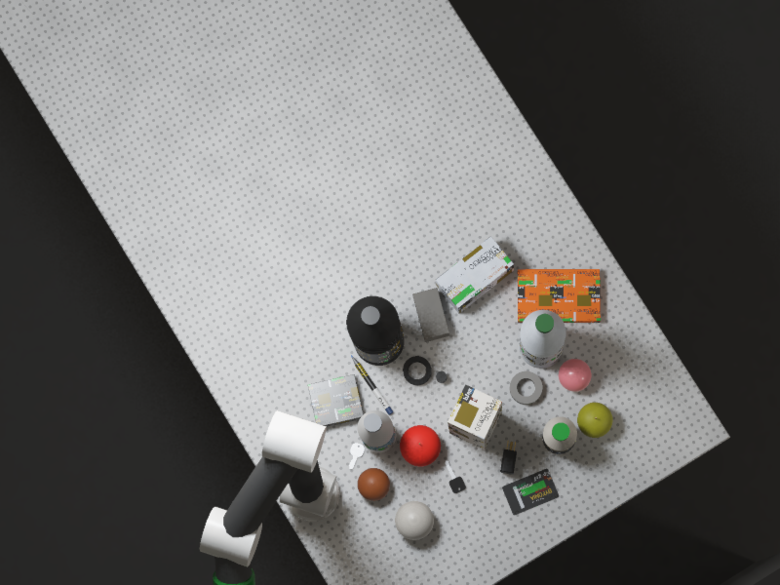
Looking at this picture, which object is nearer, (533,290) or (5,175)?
(533,290)

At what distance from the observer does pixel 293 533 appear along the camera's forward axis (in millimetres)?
5035

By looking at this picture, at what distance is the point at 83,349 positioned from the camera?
5.11 m

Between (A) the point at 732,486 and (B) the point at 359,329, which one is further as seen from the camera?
(A) the point at 732,486

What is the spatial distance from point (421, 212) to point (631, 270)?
89.7 centimetres

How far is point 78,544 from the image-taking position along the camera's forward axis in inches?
198.81

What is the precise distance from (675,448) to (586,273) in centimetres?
33.8

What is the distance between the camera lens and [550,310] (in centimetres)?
425.8

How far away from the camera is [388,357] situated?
165.29 inches

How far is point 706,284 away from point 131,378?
47.55 inches

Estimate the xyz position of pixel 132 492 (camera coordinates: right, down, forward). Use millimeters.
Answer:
(-532, 413, 5061)

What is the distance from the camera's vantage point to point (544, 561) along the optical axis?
16.423ft

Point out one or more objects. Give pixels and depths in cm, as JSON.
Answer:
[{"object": "key", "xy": [455, 481], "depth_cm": 423.8}]

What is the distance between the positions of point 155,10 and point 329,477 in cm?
91.7

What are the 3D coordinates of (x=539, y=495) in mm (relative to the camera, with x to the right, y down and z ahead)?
(258, 350, 4231)

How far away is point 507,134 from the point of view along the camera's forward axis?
170.46 inches

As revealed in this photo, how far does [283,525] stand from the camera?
503.9cm
